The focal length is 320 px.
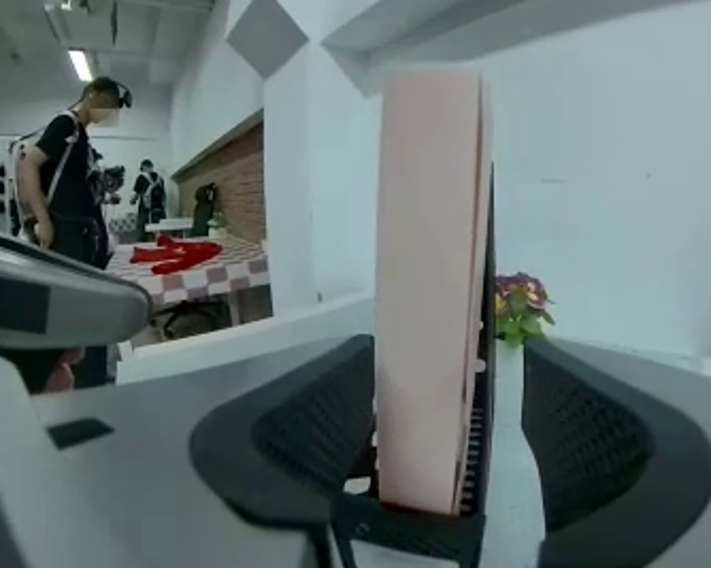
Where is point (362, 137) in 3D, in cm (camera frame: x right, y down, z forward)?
(0.7, -42.7, 89.6)

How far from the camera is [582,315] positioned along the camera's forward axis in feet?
1.710

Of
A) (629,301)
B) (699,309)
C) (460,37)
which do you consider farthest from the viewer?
(460,37)

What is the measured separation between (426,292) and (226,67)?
2263 millimetres

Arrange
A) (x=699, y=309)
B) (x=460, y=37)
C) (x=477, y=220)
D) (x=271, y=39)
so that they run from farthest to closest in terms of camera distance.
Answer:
(x=271, y=39)
(x=460, y=37)
(x=699, y=309)
(x=477, y=220)

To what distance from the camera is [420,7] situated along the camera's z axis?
1.794 feet

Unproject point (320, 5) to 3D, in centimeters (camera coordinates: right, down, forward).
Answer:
(-15.3, -77.1, 72.0)

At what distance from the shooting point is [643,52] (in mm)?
281

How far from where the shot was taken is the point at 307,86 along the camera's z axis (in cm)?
79.2

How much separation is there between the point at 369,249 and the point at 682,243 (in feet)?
2.603

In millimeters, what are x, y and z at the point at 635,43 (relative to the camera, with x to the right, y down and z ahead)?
(436, -363, 285)

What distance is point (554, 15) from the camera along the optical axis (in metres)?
0.372

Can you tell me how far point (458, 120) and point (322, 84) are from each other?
0.874 m

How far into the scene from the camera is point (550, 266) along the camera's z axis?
0.547 m

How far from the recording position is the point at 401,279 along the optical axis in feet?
0.369

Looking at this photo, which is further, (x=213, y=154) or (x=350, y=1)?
(x=213, y=154)

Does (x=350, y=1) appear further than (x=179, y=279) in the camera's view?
No

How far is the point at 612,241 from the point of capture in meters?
0.437

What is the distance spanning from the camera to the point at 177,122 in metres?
3.796

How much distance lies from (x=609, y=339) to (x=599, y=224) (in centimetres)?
21.9

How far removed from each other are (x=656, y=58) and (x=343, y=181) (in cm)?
80.5

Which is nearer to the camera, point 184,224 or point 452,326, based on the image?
point 452,326

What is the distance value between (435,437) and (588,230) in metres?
0.523
